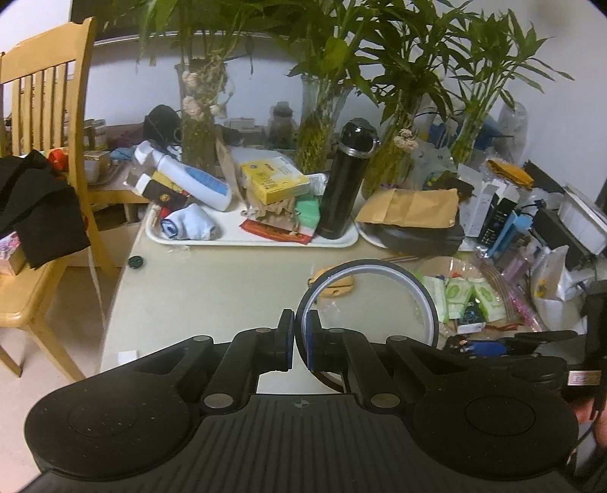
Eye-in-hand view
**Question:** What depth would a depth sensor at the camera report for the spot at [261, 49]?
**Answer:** 83.3 cm.

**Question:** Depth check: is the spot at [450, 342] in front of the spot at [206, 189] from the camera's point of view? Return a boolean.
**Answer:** True

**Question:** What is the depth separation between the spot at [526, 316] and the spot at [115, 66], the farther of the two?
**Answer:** 25.5 cm.

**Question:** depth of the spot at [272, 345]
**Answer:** 10.0 cm.

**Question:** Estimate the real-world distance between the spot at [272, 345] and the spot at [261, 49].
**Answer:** 108.2 cm.

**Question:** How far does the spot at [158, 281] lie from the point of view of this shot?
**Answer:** 41.8 cm.

